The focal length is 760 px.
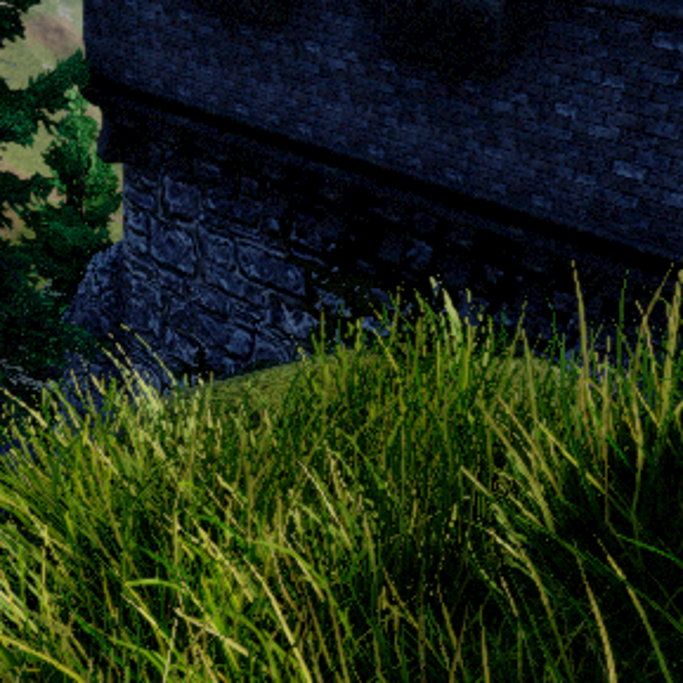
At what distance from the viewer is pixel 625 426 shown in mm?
2237

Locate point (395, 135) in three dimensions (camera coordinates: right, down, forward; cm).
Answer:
(65, -242, 917)

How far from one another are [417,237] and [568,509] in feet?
26.4

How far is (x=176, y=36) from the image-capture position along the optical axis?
10771 mm

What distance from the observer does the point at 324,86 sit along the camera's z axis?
9566mm

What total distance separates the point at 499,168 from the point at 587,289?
5.72ft

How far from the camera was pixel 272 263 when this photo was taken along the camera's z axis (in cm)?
1163

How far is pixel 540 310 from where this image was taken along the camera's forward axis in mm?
9100

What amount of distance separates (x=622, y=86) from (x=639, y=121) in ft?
1.25

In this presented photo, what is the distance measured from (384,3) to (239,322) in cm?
572

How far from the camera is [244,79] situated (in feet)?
33.7

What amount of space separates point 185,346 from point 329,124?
537 centimetres

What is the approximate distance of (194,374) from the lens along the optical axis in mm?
13534

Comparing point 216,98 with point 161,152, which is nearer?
point 216,98

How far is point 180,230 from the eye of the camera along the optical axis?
12.6m

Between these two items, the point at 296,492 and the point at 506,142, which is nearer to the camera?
the point at 296,492

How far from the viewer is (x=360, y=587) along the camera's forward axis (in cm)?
228

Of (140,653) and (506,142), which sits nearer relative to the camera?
(140,653)

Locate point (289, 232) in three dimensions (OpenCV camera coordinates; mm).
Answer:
(-757, -1564, 11258)

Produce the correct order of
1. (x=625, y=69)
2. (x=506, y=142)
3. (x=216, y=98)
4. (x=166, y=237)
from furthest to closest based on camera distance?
(x=166, y=237)
(x=216, y=98)
(x=506, y=142)
(x=625, y=69)

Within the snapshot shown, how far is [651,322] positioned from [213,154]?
6.47m

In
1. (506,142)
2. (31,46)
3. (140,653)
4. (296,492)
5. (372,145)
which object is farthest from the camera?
(31,46)

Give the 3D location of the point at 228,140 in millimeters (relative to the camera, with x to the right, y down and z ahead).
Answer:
(-1580, -2778, 10847)
